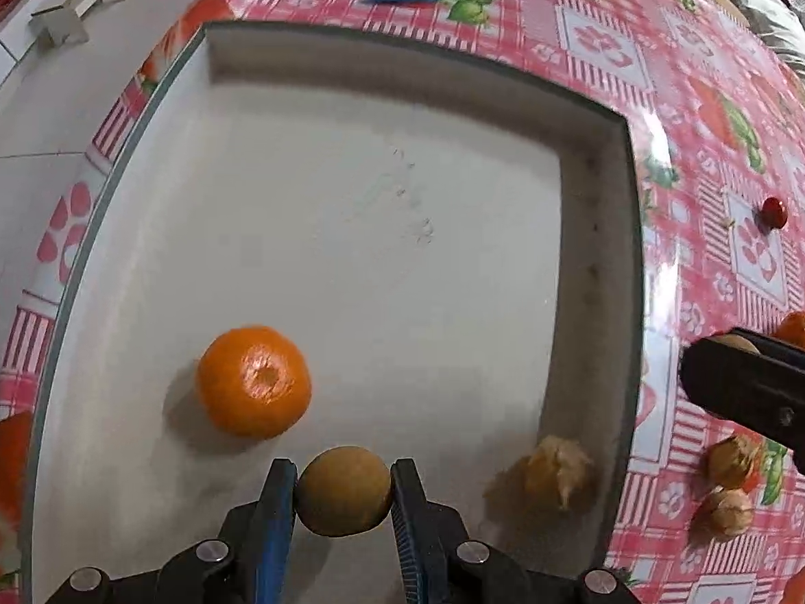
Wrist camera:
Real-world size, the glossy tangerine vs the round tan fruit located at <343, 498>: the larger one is the glossy tangerine.
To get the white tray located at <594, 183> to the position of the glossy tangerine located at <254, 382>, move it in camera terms 6 inches to the left, 4 inches down and 2 inches back.
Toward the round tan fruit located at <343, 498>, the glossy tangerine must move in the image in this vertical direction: down.
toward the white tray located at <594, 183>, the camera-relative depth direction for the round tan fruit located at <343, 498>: farther
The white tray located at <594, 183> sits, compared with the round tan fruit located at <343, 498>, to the right in the photo.
